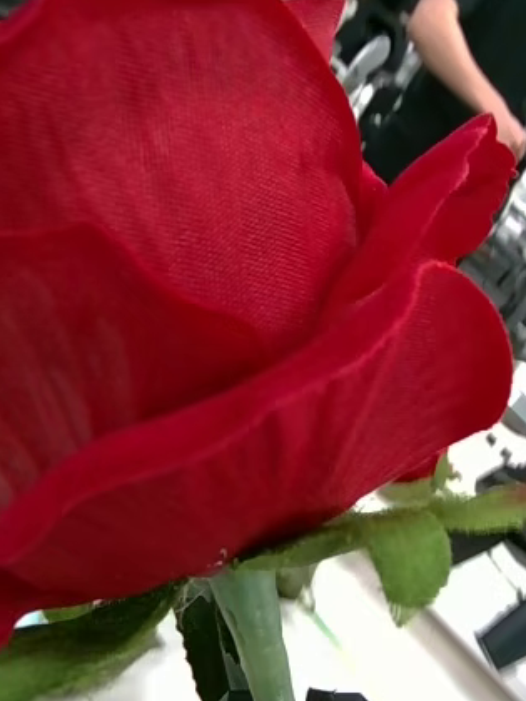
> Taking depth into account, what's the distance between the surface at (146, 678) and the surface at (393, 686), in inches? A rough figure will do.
Around 9 inches
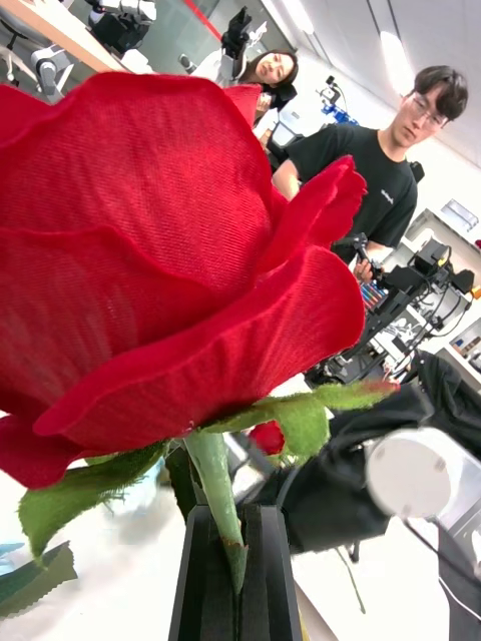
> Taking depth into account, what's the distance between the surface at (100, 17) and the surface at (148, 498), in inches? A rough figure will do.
Around 128 inches
